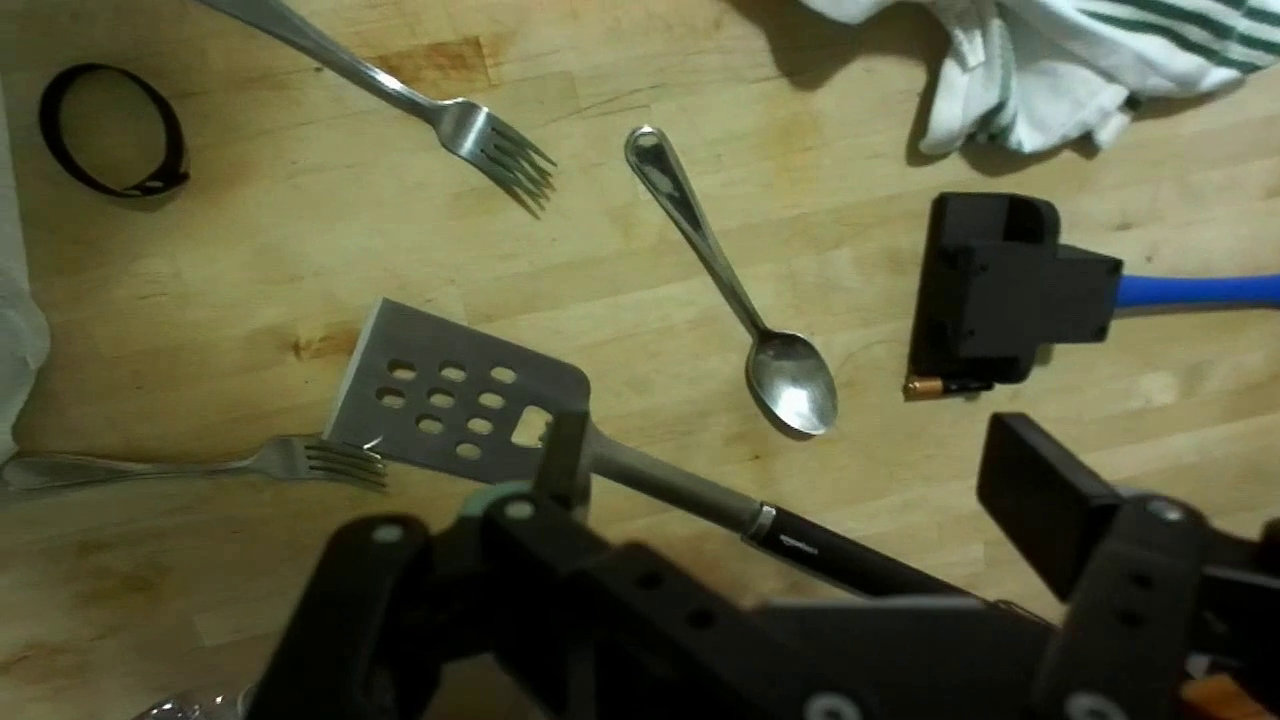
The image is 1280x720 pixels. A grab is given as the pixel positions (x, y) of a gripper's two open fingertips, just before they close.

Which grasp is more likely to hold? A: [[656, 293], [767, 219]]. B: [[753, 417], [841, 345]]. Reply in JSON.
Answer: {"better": "B", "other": "off_balance"}

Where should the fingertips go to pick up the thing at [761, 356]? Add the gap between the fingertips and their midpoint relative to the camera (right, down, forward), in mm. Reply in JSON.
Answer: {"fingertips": [[716, 396], [847, 326]], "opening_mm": 84, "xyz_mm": [77, 0, 417]}

